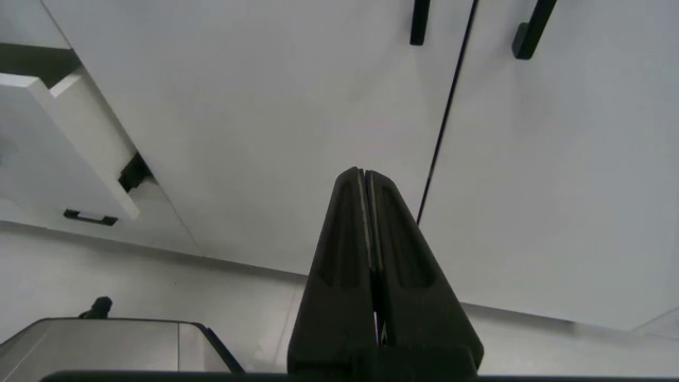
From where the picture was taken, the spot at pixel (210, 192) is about 0.552 m away.
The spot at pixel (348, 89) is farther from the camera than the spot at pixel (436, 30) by 0.061 m.
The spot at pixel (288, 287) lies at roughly 0.777 m from the camera.
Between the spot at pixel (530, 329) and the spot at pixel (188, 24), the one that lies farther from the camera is the spot at pixel (530, 329).
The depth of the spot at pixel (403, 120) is 0.384 m.
